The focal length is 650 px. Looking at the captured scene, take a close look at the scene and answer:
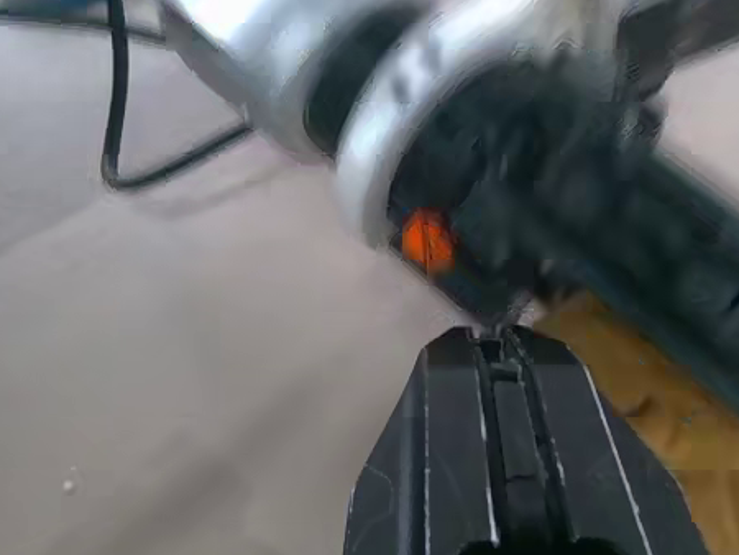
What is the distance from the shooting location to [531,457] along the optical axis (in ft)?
0.213

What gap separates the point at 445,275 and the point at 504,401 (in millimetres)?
61

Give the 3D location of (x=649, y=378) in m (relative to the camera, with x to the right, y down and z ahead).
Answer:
(0.050, 0.018, 0.113)

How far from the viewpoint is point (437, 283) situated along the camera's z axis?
0.133 m

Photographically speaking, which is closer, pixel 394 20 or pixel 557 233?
pixel 557 233

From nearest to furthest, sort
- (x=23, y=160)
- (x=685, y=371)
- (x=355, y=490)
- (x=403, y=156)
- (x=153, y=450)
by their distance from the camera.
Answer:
(x=355, y=490) → (x=685, y=371) → (x=403, y=156) → (x=153, y=450) → (x=23, y=160)

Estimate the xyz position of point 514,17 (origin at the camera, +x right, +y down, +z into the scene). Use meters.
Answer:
(0.029, -0.052, 0.129)

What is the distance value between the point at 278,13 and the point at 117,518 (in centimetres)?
13.7

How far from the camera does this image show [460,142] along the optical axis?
0.126 m

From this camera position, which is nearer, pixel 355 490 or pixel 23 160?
pixel 355 490

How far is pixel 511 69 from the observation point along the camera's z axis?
126 millimetres

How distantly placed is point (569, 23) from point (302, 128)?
0.208 ft

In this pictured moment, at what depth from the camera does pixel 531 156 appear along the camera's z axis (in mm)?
119

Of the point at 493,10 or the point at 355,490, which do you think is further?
the point at 493,10

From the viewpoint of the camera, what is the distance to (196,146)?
0.263 metres

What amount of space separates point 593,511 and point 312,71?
11.3 centimetres

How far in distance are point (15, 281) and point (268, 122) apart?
0.133 metres

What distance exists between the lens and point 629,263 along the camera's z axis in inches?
4.21

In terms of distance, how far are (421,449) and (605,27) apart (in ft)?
0.348

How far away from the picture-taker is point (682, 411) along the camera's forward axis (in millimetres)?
112

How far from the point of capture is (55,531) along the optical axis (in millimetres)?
179

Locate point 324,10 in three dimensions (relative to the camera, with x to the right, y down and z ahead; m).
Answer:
(-0.010, -0.058, 0.141)

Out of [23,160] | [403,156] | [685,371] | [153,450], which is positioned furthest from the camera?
[23,160]
